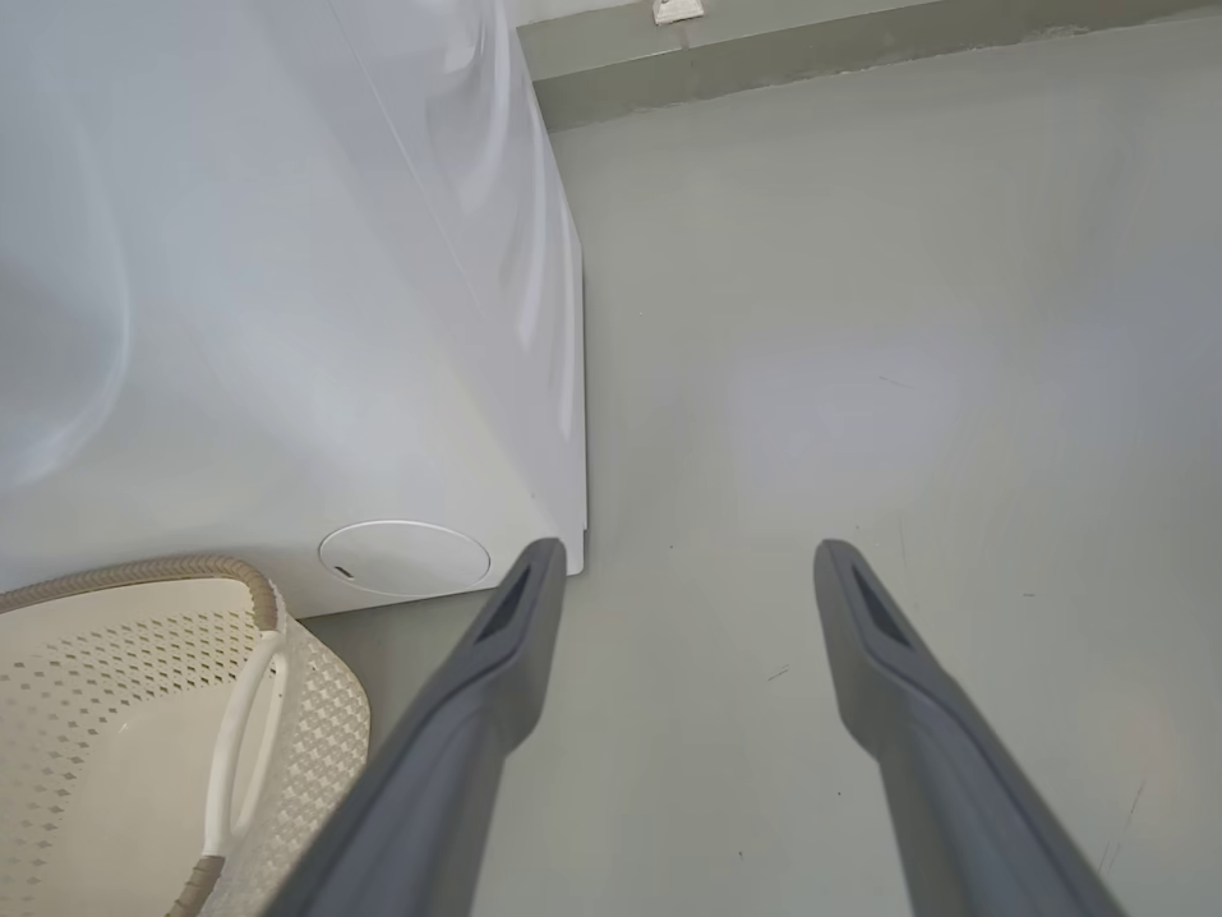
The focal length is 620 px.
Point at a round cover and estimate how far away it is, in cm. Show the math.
Location: (405, 558)
Endpoints: (318, 548), (489, 569)
Apparent size = √((489 − 318)² + (569 − 548)²) = 172 px
Actual size ≈ 10.5 cm
Distance = focal length × actual size / apparent size = 620 × 10.5 / 172 = 37.8 cm
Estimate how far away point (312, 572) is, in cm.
40.4
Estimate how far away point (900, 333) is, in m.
0.552
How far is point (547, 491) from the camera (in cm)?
38.5
